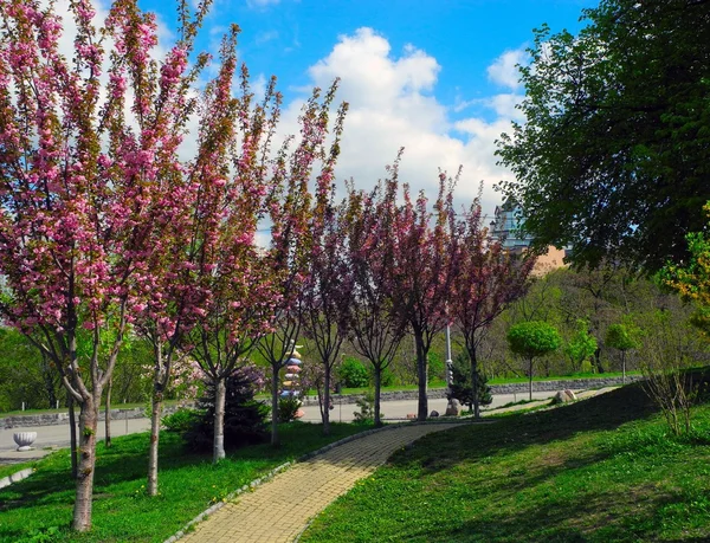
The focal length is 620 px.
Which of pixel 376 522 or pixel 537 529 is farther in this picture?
pixel 376 522

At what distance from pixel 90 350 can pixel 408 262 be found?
383 inches

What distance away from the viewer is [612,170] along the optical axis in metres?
15.8

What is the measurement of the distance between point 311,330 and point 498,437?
277 inches

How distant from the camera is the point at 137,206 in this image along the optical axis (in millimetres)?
9375

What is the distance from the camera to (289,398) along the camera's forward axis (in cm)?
2405

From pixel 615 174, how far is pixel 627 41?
3172 mm

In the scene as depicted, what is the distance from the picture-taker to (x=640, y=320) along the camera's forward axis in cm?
3934

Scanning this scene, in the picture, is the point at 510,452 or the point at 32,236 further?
the point at 510,452

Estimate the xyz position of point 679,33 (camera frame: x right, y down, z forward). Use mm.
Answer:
(7103, -5201, 13484)

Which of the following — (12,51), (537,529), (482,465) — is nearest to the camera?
(537,529)

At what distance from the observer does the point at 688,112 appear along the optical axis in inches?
501

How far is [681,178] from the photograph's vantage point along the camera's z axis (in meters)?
13.5

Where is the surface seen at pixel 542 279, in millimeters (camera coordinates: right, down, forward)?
(14960, 661, 49188)

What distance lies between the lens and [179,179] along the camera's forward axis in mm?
10344

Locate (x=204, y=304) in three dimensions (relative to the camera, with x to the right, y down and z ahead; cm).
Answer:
(-282, 62, 1155)

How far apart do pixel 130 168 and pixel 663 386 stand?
9.41 meters

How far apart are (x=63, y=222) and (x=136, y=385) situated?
112 ft

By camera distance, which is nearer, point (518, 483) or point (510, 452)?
point (518, 483)

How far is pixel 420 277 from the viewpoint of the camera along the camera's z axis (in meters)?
20.2

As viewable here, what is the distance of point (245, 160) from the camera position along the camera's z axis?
1287 centimetres

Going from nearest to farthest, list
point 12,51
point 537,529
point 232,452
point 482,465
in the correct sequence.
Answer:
point 537,529 → point 12,51 → point 482,465 → point 232,452

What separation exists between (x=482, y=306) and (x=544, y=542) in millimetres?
15107
